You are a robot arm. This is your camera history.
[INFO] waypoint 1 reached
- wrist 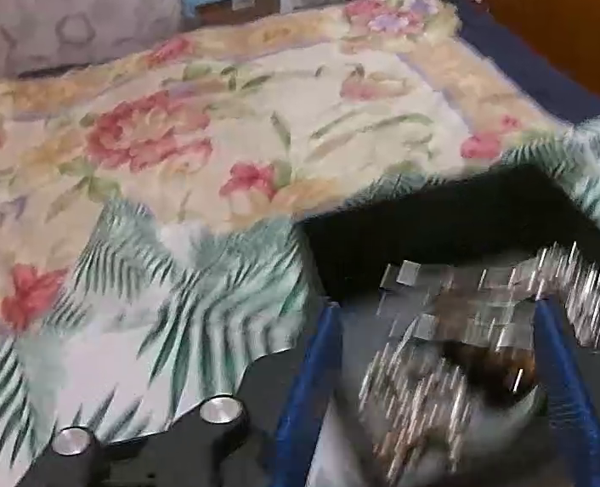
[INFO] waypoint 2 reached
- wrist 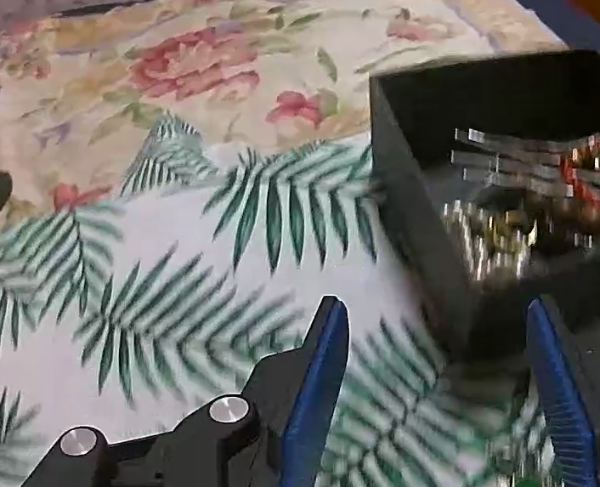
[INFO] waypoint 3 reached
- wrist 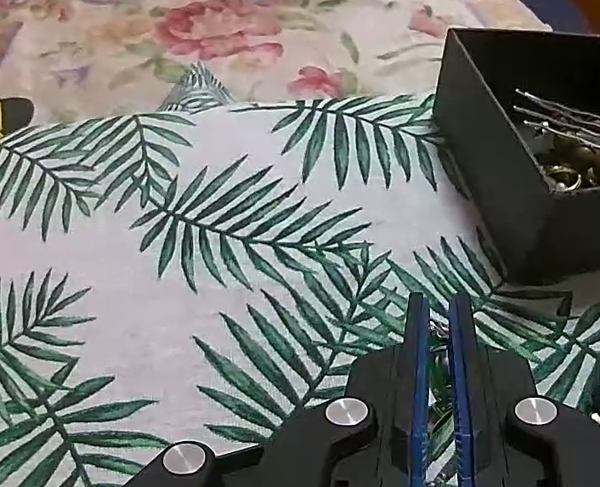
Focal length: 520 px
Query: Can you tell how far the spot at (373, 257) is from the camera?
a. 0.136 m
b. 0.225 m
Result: b
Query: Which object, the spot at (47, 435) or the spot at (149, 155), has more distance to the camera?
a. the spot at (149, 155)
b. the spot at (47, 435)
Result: a
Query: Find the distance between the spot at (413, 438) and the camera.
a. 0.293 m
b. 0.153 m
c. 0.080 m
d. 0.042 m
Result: c
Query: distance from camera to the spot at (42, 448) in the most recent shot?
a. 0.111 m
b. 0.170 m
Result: b
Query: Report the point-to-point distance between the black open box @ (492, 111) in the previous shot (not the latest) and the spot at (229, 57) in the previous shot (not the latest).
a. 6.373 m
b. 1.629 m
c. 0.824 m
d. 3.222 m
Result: c
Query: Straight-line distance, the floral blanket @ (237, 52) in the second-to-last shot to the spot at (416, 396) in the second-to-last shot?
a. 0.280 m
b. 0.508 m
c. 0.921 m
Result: c
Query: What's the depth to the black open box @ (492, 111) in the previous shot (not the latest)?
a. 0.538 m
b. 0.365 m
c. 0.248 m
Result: c
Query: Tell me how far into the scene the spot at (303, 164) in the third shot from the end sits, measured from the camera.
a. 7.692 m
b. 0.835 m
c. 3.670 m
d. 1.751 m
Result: b
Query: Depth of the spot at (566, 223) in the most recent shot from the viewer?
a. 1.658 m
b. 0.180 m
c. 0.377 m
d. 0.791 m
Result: b
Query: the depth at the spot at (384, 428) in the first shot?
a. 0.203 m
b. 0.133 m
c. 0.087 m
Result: a
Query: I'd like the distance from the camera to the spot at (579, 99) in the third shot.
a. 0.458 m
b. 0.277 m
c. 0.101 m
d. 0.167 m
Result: b
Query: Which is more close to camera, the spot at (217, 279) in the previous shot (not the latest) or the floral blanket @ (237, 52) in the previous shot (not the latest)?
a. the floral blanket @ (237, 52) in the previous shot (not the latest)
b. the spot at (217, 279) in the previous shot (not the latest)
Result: b
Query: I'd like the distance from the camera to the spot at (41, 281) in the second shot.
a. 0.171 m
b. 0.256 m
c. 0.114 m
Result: b
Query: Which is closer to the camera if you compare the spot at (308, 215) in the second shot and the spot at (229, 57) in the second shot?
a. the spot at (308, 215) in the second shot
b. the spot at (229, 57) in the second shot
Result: a
